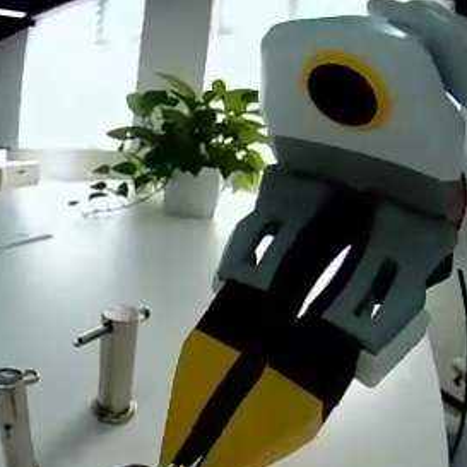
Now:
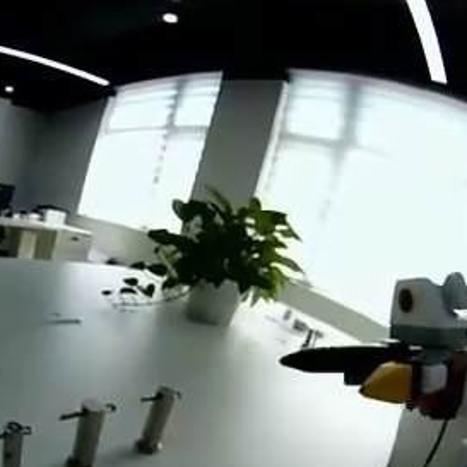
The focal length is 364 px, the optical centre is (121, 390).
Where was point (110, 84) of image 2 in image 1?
[27, 15]
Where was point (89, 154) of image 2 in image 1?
[19, 88]
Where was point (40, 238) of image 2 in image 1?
out of view
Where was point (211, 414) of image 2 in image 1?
hidden
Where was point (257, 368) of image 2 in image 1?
hidden
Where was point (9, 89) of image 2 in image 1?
out of view
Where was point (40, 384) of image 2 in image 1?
[24, 312]
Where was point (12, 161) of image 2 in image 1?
out of view
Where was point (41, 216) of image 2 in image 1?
out of view
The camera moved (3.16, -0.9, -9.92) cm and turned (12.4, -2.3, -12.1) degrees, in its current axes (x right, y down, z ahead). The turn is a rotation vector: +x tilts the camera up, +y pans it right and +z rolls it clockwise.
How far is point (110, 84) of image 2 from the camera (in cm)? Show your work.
Same point in image 1: (27, 15)
Lens distortion: too large to triangulate
Depth ~ 334.7 cm
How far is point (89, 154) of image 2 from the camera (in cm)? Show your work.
Same point in image 1: (19, 88)
Lens distortion: too large to triangulate
Depth ~ 381.5 cm
